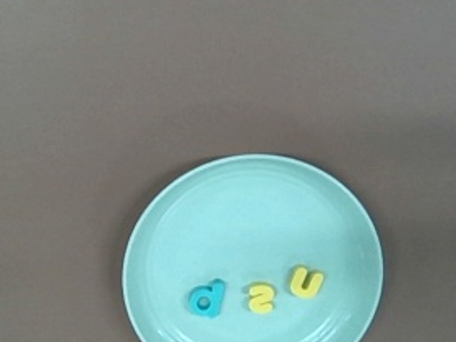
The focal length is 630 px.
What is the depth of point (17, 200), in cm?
48.3
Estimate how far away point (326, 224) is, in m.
0.49
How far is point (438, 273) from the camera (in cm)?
50.5
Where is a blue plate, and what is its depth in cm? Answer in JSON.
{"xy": [224, 239], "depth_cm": 48.9}
